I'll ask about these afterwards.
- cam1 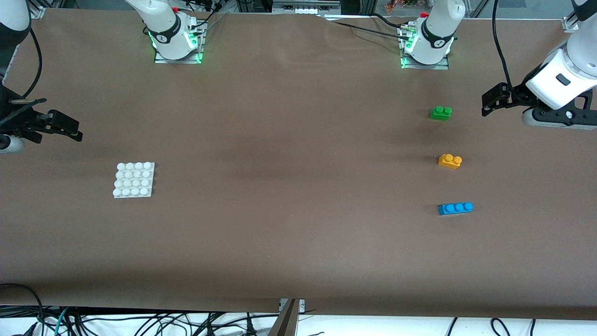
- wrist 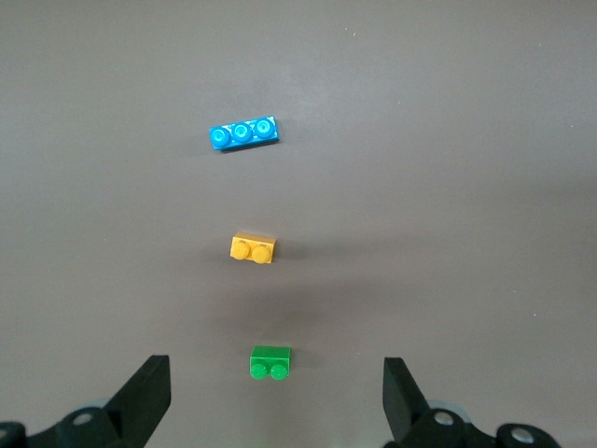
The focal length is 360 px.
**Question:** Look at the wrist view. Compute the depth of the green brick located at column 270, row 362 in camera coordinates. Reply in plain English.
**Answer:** That's 58.0 centimeters.

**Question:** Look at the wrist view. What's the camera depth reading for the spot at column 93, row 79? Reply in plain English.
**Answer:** Looks like 53.6 centimeters.

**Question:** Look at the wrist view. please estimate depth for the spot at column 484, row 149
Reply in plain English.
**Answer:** It's 55.6 centimeters away.

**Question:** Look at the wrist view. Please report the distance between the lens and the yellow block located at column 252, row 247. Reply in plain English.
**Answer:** Roughly 54.5 centimeters from the viewpoint.

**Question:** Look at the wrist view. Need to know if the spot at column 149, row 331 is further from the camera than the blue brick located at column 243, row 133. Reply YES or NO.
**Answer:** YES

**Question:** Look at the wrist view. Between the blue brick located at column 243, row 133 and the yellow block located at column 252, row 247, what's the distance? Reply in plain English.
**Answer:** It comes to 16.5 centimeters.

